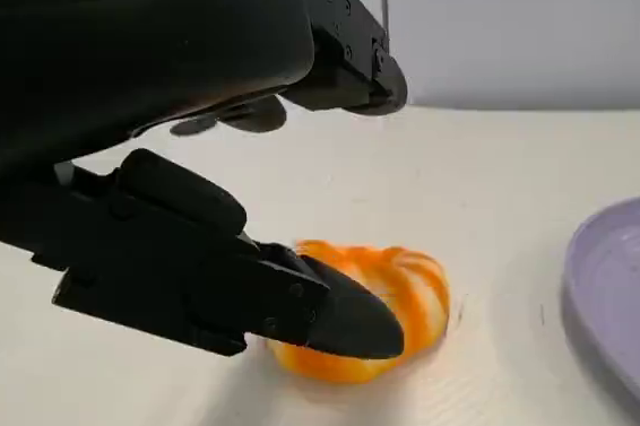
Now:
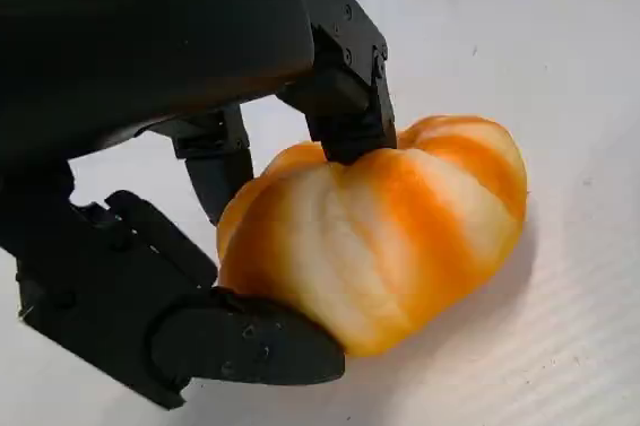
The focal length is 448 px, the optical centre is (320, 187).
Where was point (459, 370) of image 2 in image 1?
[438, 409]
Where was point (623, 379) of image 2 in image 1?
[526, 410]
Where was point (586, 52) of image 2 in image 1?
[487, 193]
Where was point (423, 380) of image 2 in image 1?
[417, 416]
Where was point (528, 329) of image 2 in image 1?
[474, 383]
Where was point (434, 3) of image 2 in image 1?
[374, 128]
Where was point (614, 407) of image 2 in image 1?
[523, 425]
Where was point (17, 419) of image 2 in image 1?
out of view
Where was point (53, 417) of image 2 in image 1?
out of view
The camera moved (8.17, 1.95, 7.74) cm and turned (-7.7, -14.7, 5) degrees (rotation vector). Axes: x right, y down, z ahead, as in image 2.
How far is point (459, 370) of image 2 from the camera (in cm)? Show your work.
Match in image 1: (438, 409)
Lens distortion: small
With the camera's turn undone = (438, 409) rotated by (7.7, 14.7, -5) degrees = (580, 341)
Parallax in x = 580 − 459 = 121 px
Pixels from centre = 580 − 320 = 260 px
Depth = (focal length × move right − pixels from centre × move ahead) ÷ parallax = (448 × 8.17 − 260 × 7.74) ÷ 121 = (3660.16 − 2012.4) ÷ 121 = 1647.76 ÷ 121 = 13.6 cm
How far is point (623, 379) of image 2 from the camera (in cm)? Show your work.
Match in image 1: (526, 410)
Lens distortion: small
With the camera's turn undone = (526, 410) rotated by (7.7, 14.7, -5) degrees = (689, 344)
Parallax in x = 689 − 623 = 66 px
Pixels from centre = 689 − 320 = 369 px
Depth = (focal length × move right − pixels from centre × move ahead) ÷ parallax = (448 × 8.17 − 369 × 7.74) ÷ 66 = (3660.16 − 2856.06) ÷ 66 = 804.1 ÷ 66 = 12.2 cm
